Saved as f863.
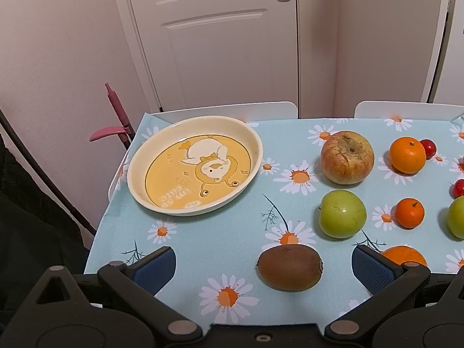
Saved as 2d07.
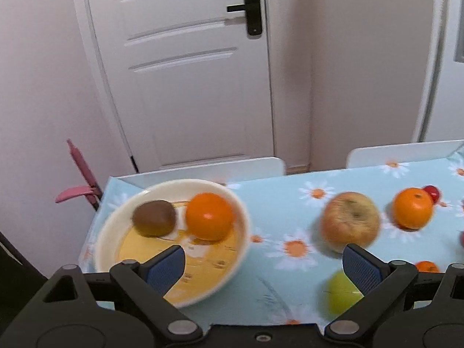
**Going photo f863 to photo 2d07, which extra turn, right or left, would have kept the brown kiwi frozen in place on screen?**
Left

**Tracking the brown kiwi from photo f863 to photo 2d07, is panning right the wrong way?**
Yes

